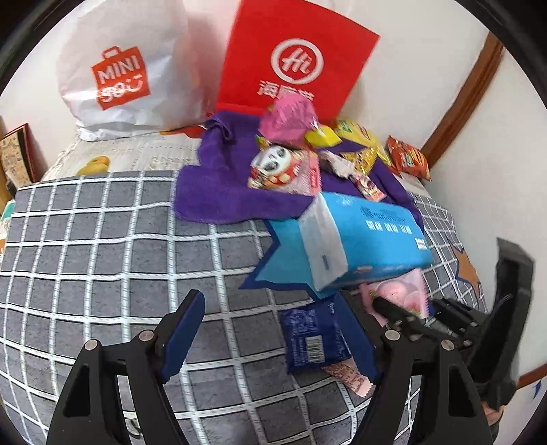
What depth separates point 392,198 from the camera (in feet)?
1.091

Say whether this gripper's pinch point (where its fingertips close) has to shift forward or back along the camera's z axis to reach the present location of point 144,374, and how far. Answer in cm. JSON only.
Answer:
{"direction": "back", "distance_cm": 8.1}

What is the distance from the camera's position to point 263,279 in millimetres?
188

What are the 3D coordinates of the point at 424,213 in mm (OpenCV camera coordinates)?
(350, -56, 379)

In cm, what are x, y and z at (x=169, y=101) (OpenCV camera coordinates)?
(-15.0, -20.4, 24.1)

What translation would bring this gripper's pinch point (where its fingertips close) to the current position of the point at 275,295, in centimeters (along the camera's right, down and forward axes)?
(0.5, 1.6, 5.2)

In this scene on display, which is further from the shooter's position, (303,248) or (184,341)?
(303,248)

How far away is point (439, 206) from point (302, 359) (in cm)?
58.0

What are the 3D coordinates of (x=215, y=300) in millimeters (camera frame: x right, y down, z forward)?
(-45, 52, 166)

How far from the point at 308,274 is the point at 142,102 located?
0.323 metres

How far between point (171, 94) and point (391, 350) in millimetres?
360

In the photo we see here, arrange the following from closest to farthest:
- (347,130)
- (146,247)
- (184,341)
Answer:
1. (184,341)
2. (146,247)
3. (347,130)

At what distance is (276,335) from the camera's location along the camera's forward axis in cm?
16.2

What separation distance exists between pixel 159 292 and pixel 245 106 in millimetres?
316

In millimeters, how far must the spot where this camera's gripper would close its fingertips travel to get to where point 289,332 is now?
53

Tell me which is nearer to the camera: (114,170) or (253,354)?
(253,354)

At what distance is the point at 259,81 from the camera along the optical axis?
0.896 ft

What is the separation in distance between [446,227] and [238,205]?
1.700 ft

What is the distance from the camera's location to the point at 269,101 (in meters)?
0.307

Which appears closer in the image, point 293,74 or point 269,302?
point 269,302

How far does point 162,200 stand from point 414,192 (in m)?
0.504

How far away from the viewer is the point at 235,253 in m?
0.196

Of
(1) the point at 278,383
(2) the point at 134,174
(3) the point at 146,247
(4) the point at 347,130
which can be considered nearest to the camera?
(1) the point at 278,383

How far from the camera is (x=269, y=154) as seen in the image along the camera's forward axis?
21.6cm

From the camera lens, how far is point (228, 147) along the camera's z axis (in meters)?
0.283

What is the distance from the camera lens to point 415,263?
0.622 ft

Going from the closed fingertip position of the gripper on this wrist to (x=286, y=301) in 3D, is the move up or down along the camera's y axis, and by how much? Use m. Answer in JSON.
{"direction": "down", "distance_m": 0.022}
